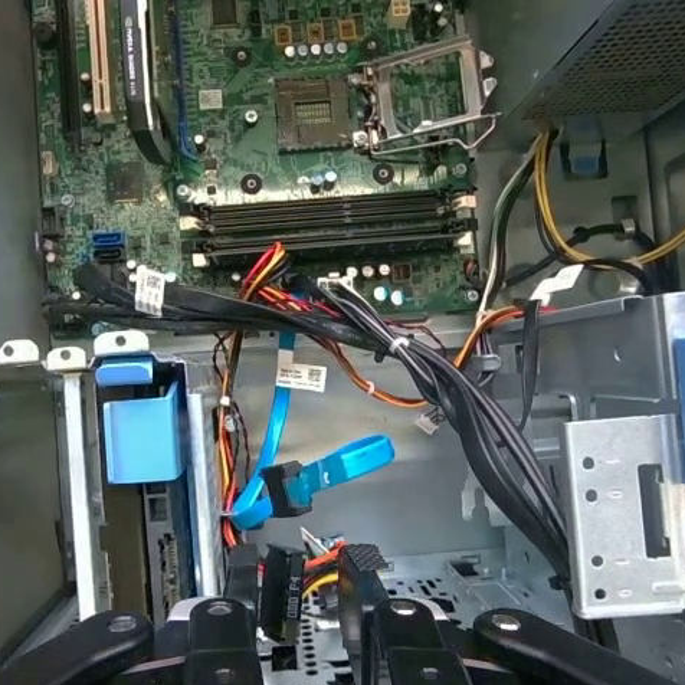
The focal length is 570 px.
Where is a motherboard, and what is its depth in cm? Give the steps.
Position in the image: (298, 146)
Opposite edges: (41, 158), (469, 158)
Size in the image = 469 − 41 = 428 px
Actual size ≈ 24.2 cm
Distance from the camera = focal length × actual size ÷ size in the image = 570 × 24.2 ÷ 428 = 32.2 cm
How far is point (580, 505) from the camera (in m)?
0.174
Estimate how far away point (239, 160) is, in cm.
32.5
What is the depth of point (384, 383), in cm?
33.1
